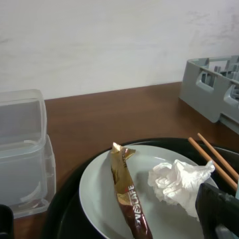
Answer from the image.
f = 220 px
| the crinkled brown-gold wrapper near (x=127, y=195) horizontal side vs hand | right |
| the crinkled brown-gold wrapper near (x=127, y=195) depth along approach from the fingertips | 5.2 in |
